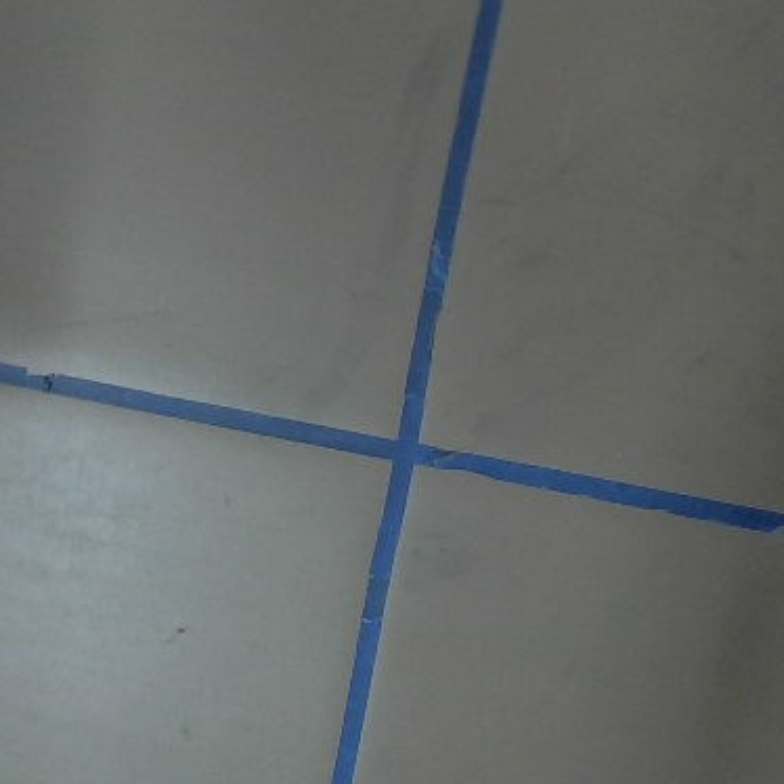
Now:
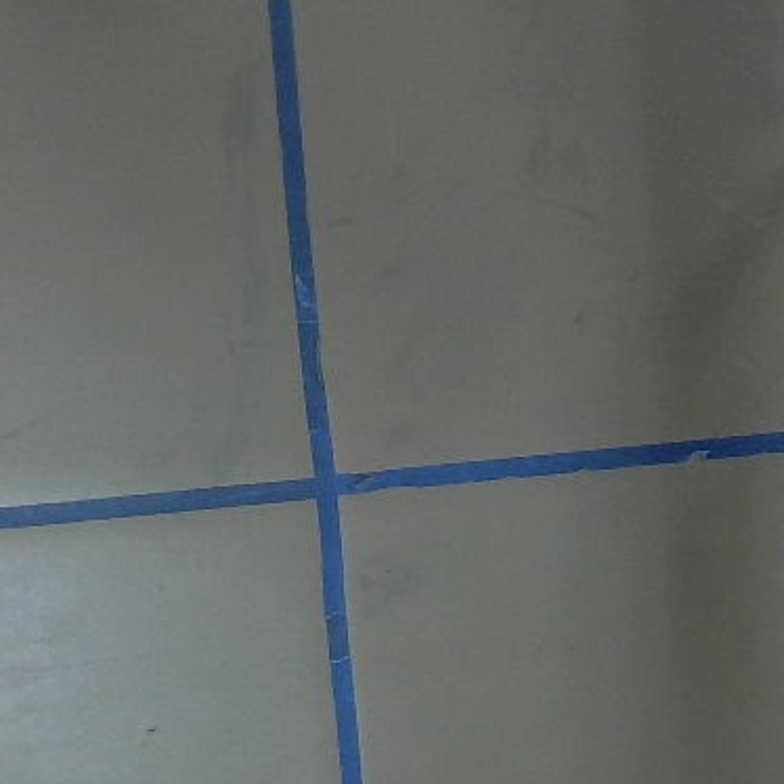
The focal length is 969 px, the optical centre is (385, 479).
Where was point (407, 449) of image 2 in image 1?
[494, 439]
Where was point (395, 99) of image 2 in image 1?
[581, 95]
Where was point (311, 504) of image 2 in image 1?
[387, 464]
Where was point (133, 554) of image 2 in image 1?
[210, 462]
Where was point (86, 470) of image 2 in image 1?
[191, 372]
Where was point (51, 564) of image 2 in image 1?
[135, 449]
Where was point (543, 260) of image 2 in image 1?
[683, 292]
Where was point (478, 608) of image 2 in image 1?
[519, 613]
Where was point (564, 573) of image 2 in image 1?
[614, 605]
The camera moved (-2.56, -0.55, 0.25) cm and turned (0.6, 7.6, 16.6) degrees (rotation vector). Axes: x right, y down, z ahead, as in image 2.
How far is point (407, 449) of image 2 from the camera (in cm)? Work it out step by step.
In image 1: (494, 439)
Lens distortion: small
Corrected for the turn = (494, 439) rotated by (-0.6, -7.6, -16.6) degrees = (352, 438)
Disparity in x = 352 - 407 = -55 px
Pixels from centre = 352 - 385 = -33 px
Depth = (focal length * move right - pixels from centre * move ahead) / disparity = (969 * (-2.56) - (-33) * 0.25) / (-55) = (-2480.64 - (-8.25)) / (-55) = -2472.39 / (-55) = 45.0 cm
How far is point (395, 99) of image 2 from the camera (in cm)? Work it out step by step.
In image 1: (581, 95)
Lens distortion: small
Corrected for the turn = (581, 95) rotated by (-0.6, -7.6, -16.6) degrees = (337, 89)
Disparity in x = 337 - 395 = -58 px
Pixels from centre = 337 - 385 = -48 px
Depth = (focal length * move right - pixels from centre * move ahead) / disparity = (969 * (-2.56) - (-48) * 0.25) / (-58) = (-2480.64 - (-12)) / (-58) = -2468.64 / (-58) = 42.6 cm
